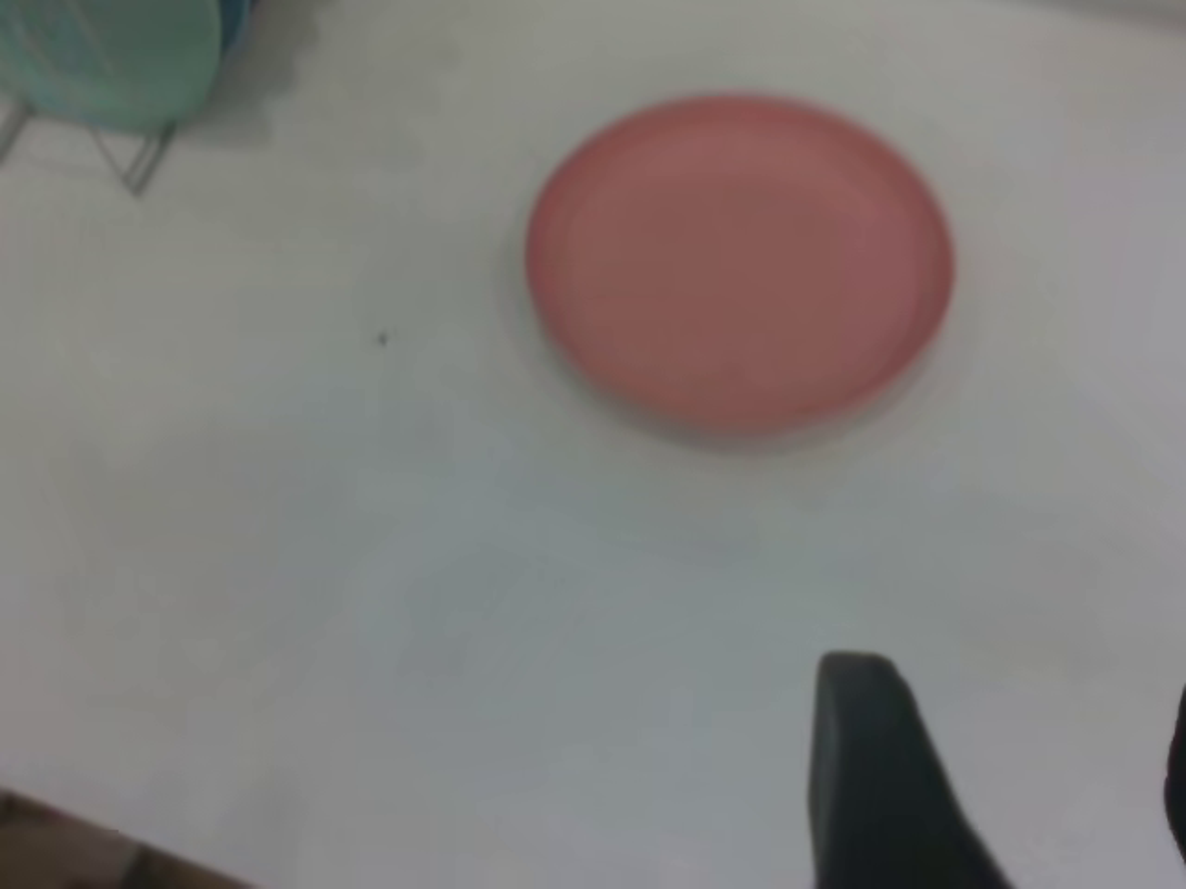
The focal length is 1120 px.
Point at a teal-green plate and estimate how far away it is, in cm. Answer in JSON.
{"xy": [104, 63], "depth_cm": 56.9}
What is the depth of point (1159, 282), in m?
0.531
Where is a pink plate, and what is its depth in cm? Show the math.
Location: (744, 267)
Endpoints: (529, 264), (953, 264)
Size in the image = 953 - 529 = 424 px
Physical size ~ 19.7 cm
Depth = focal length * physical size / size in the image = 1120 * 19.7 / 424 = 52.0 cm
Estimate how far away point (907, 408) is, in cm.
50.4
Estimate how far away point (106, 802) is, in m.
0.437
